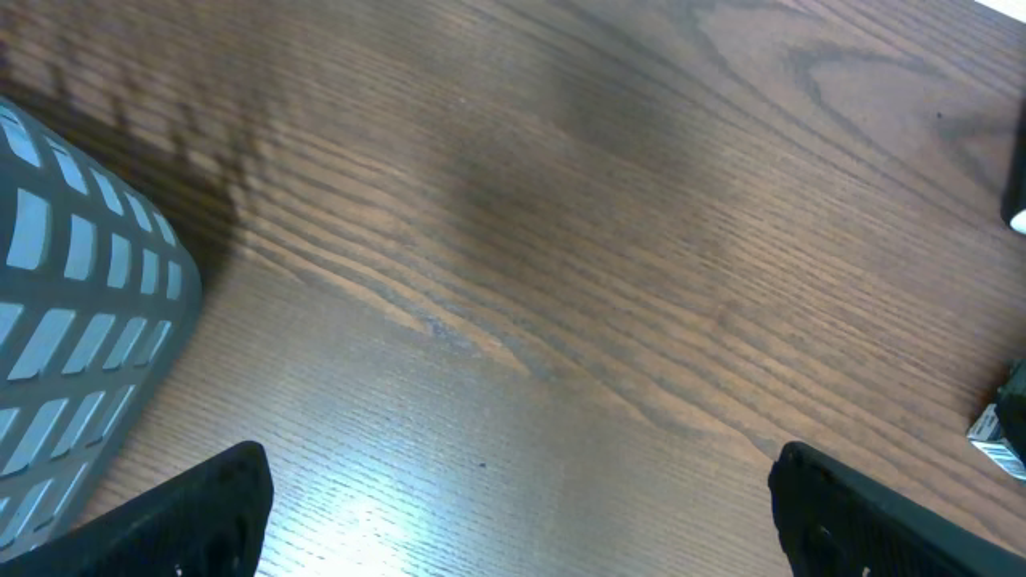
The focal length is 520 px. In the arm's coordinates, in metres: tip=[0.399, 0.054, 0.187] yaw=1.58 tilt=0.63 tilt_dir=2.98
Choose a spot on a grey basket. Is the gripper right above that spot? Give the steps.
Grey basket: at (98, 266)
Where the gripper would land: (471, 408)
Error right in the picture ~ -0.135 m
Error up in the picture ~ 0.054 m
Picture right, in the arm's axes = (cos(yaw), sin(yaw)) = (cos(1.58), sin(1.58)) = (-0.009, 1.000)
Picture up, in the arm's axes = (-sin(yaw), cos(yaw)) = (-1.000, -0.009)
Move = error right * picture right + error up * picture up = -0.135 * (-0.009, 1.000) + 0.054 * (-1.000, -0.009) = (-0.053, -0.135) m
Goal = tip + move = (0.399, 0.054) + (-0.053, -0.135) = (0.346, -0.081) m
Distance to move = sqrt((-0.053)**2 + (-0.135)**2) = 0.145 m
Lined up (within 0.02 m)? 0.145 >= 0.02, so no
